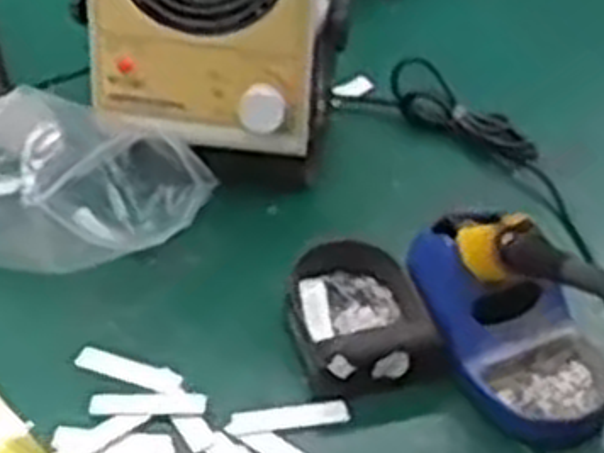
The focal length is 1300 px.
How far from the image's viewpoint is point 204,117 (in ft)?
2.64

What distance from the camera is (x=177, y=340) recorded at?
0.76 meters

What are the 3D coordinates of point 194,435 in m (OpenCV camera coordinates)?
(-0.059, 0.113, 0.709)

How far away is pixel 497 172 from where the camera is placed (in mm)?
869

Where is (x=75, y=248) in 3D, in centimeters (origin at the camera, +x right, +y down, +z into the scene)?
(-13.3, 1.3, 75.6)

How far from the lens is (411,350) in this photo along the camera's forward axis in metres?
0.73

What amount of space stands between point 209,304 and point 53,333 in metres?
0.09

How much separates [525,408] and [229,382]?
16.4 centimetres

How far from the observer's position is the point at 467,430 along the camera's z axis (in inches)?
28.22

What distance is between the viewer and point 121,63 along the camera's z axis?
0.81m

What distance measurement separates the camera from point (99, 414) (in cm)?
71.7

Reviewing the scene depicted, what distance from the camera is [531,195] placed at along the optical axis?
0.86 metres

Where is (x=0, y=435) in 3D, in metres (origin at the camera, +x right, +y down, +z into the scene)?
(-0.125, 0.086, 0.539)

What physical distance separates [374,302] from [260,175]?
0.388 ft

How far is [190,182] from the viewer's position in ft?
2.69

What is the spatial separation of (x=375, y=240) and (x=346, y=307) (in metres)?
0.06

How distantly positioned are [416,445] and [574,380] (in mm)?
98
